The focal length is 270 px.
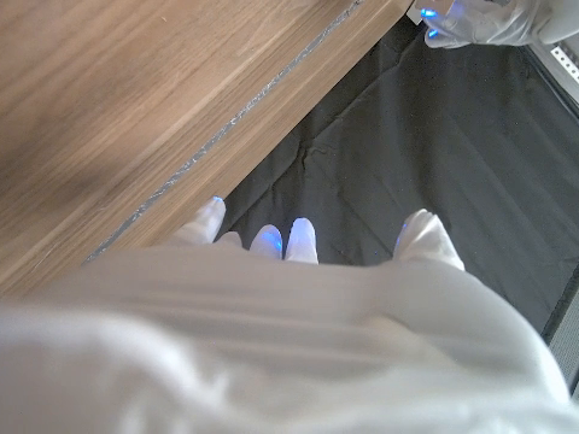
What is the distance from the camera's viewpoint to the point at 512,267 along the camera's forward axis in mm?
729

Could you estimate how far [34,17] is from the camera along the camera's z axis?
10.8 cm

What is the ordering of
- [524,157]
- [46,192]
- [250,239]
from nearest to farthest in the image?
[46,192] → [250,239] → [524,157]

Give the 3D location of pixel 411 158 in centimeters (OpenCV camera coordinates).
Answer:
(31.1, -13.7, 70.8)

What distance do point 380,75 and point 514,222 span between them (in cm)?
51.3

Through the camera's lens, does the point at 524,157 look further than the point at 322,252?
Yes

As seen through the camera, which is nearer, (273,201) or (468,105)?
(273,201)

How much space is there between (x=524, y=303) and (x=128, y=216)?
0.918m

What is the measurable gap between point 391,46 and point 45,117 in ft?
2.681

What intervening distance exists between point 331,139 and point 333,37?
0.252 m

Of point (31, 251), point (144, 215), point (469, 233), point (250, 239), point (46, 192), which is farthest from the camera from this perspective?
point (469, 233)

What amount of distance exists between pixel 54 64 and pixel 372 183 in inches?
24.68

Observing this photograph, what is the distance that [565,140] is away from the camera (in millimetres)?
841

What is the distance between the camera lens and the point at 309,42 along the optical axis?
0.361 m

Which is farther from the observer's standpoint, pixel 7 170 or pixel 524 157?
pixel 524 157

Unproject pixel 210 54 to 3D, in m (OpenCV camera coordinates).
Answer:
(-0.063, -0.118, 0.215)

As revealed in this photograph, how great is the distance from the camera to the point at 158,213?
34.8 centimetres

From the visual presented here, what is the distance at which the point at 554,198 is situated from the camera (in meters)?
0.799

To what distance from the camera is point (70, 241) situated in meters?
0.231

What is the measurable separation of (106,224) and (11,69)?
17.6 cm

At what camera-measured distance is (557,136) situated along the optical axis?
0.837 metres

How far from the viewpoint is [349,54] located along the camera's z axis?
0.583 meters

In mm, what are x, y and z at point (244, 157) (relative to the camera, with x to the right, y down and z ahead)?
(-81, -97, 478)
